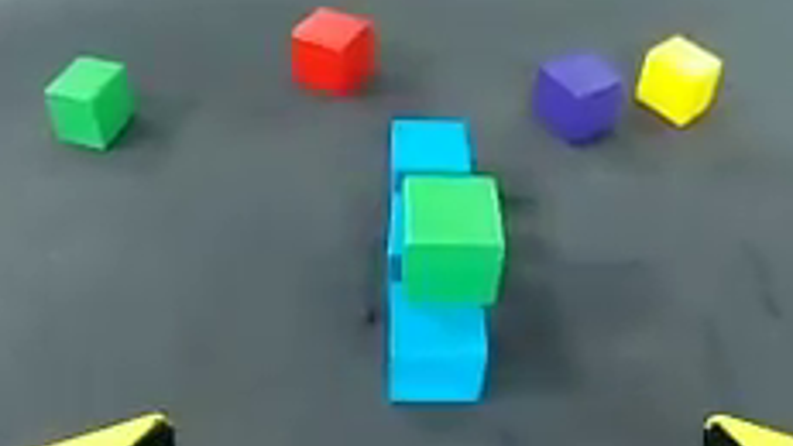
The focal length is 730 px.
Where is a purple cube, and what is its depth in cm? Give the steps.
Location: (575, 87)
Edges: (533, 97), (623, 97)
Size in pixels = 623 − 533 = 90 px
Real size ≈ 4.3 cm
Depth = focal length × real size / size in pixels = 730 × 4.3 / 90 = 34.9 cm
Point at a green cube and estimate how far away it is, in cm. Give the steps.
Location: (454, 214)
Edges: (453, 176), (453, 303)
Size in pixels = 303 − 176 = 127 px
Real size ≈ 4.0 cm
Depth = focal length × real size / size in pixels = 730 × 4.0 / 127 = 23.0 cm
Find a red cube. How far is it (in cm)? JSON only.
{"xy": [331, 46], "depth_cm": 34.1}
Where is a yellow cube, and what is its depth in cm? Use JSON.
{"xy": [684, 77], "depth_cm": 35.2}
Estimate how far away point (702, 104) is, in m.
0.368
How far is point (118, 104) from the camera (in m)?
0.316
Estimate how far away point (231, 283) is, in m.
0.266
